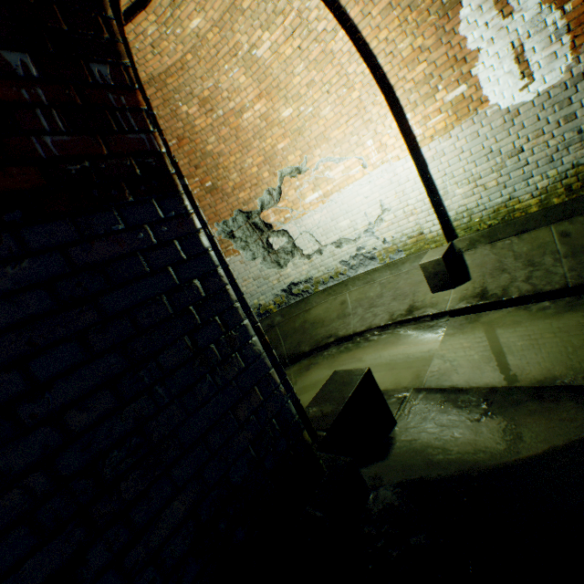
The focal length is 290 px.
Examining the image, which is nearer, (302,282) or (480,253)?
(480,253)

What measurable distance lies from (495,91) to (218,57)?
385 centimetres

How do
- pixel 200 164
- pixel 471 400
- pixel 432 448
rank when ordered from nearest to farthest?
1. pixel 432 448
2. pixel 471 400
3. pixel 200 164

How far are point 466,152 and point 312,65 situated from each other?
2.68 m

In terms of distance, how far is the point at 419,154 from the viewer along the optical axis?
15.3 ft

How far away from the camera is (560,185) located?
3900mm

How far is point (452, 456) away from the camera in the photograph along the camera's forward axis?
1.78 meters

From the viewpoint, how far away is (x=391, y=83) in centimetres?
439

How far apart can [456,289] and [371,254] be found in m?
1.81

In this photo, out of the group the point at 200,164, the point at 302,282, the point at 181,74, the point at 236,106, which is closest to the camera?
the point at 181,74

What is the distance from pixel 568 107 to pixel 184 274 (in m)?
4.99

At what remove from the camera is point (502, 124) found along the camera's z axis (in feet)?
13.0

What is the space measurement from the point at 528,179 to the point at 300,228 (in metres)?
3.72

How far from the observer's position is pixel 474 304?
375 cm

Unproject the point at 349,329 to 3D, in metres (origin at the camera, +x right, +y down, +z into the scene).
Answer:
(0.98, 0.65, 5.01)

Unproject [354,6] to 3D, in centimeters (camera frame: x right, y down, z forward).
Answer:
(82, -374, 383)

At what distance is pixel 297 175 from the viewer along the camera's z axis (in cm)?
571

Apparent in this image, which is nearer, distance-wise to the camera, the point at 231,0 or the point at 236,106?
the point at 231,0

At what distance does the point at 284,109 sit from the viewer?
5.02 meters

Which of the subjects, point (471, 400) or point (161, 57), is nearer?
point (471, 400)

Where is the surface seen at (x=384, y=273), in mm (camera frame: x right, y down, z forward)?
(1792, -362, 5648)

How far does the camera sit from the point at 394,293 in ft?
17.1

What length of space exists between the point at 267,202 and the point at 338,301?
2521mm
